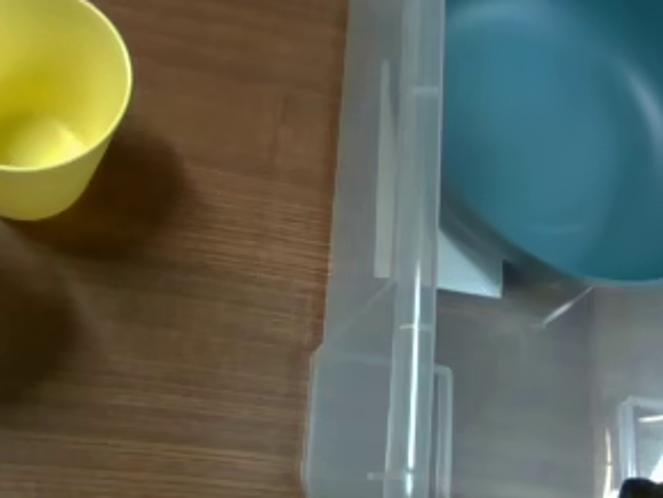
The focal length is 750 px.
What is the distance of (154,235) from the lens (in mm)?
339

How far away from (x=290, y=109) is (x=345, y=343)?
13.2 cm

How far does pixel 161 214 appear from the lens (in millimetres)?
344

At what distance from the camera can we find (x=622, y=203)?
1.374ft

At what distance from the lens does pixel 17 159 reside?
32.6 cm

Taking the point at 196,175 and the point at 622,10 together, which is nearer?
the point at 196,175

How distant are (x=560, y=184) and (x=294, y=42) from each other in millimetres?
162

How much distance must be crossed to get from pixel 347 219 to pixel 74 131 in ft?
0.44

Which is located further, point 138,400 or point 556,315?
point 556,315

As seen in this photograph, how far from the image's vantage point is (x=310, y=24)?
0.41 m

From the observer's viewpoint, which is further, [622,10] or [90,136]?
[622,10]

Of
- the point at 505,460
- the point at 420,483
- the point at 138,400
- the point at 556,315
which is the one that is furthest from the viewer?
the point at 556,315

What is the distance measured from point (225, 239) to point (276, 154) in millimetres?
54

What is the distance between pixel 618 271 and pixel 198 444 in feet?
0.73

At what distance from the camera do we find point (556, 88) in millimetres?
431

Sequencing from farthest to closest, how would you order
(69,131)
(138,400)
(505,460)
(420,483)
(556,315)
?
(556,315) > (505,460) > (69,131) > (138,400) > (420,483)

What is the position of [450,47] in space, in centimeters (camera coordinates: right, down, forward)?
(6.3, -11.0, 41.3)

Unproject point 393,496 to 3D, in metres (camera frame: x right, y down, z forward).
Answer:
(0.017, 0.070, 0.212)

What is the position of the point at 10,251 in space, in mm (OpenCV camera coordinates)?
(-141, 1, 314)

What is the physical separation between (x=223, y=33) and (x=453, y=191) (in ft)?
0.47

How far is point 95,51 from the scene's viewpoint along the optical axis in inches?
11.29

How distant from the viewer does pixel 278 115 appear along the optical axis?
0.38 metres

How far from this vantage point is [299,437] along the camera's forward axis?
0.34 m
